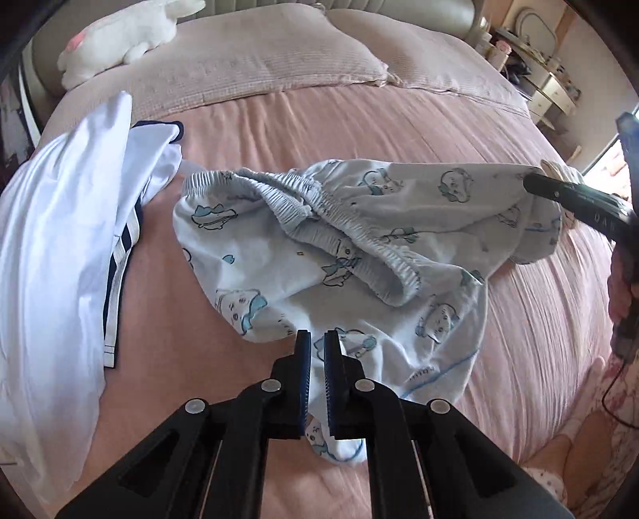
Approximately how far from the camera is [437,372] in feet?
0.504

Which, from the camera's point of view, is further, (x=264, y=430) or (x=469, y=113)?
(x=469, y=113)

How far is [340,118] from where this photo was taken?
268mm

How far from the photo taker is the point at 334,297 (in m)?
0.168

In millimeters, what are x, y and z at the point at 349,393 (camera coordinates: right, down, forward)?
(11, 41, 74)

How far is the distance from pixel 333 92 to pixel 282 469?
1.441 feet

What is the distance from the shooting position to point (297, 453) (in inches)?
5.32

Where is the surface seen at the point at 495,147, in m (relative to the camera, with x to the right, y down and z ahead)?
(0.323, -0.225, 0.316)

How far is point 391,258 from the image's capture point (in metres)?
0.164

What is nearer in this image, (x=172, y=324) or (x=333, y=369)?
(x=333, y=369)

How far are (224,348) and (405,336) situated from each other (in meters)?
0.125

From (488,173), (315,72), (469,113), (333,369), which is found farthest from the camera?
(469,113)

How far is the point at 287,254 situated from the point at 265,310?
4.7cm

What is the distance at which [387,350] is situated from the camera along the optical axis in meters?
0.146

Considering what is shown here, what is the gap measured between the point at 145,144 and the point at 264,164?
0.131 metres

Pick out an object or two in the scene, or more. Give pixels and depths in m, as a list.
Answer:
- printed pyjama pants (360,247): 0.171 m

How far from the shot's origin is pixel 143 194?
7.04 inches

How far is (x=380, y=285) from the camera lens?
0.551ft
